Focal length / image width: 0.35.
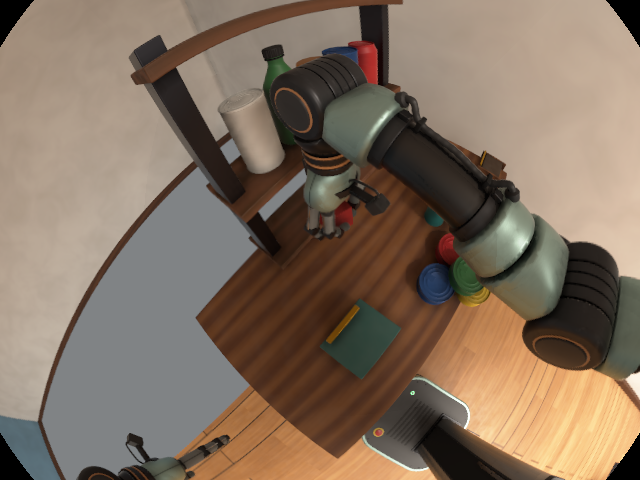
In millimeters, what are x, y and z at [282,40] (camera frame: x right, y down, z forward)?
(-220, -1172, 943)

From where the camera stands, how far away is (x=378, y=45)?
34.9 cm

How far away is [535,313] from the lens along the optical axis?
110mm

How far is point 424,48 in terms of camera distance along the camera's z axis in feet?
1.91

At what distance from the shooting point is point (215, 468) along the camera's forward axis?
805 mm

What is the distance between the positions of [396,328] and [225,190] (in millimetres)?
384

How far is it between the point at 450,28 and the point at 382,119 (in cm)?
84.7

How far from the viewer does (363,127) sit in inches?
5.58

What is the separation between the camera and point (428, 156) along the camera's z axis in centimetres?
14.0

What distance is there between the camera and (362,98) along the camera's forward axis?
0.14 m

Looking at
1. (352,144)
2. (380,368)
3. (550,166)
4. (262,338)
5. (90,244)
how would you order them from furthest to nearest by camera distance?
(90,244) → (550,166) → (262,338) → (380,368) → (352,144)

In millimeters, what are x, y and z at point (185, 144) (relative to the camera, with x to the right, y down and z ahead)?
(-169, -120, 231)

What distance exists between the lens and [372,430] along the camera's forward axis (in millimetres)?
722

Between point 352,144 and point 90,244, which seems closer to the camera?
point 352,144

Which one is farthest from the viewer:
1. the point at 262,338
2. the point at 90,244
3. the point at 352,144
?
the point at 90,244

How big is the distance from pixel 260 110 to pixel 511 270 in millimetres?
319

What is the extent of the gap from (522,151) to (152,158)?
105.74 inches

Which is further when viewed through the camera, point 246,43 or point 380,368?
point 246,43

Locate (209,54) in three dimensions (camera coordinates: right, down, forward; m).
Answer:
(-1.023, -1.718, 1.403)

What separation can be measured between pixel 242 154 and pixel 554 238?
383 mm

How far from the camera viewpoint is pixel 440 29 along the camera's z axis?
472 mm

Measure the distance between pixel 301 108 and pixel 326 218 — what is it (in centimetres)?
16.1
